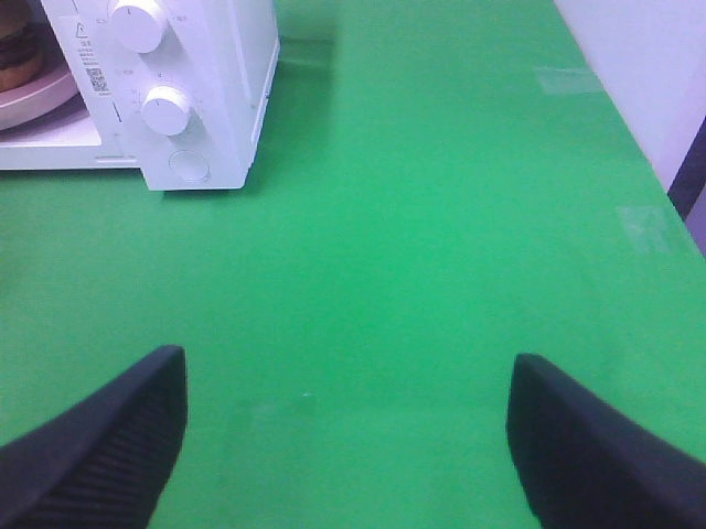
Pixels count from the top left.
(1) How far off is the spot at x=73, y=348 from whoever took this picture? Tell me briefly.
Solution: It's 421 millimetres away.
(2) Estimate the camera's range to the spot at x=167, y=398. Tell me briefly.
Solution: Roughly 104 millimetres from the viewpoint.
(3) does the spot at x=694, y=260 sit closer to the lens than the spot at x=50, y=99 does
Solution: Yes.
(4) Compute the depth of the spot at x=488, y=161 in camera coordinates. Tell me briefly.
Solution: It's about 556 millimetres away.
